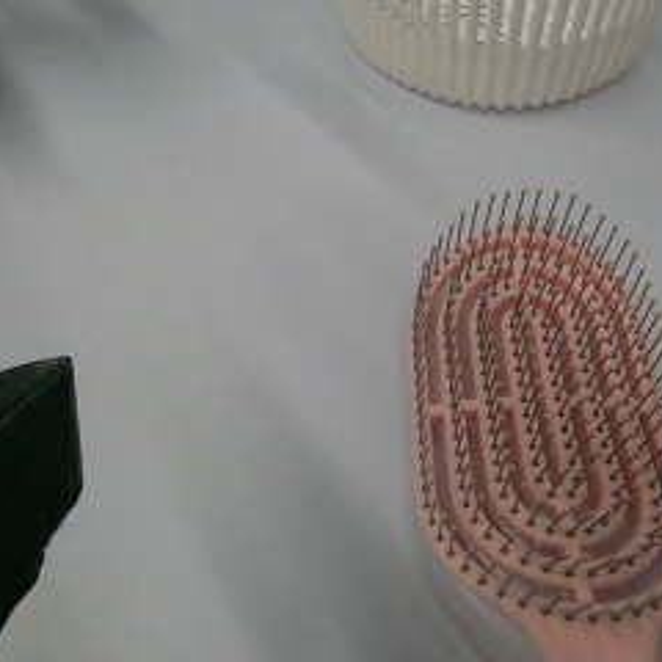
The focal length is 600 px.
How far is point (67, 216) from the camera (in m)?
0.25
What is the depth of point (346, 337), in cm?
20.0
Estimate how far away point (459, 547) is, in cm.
14.8
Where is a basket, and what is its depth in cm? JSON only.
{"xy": [497, 48], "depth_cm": 23.1}
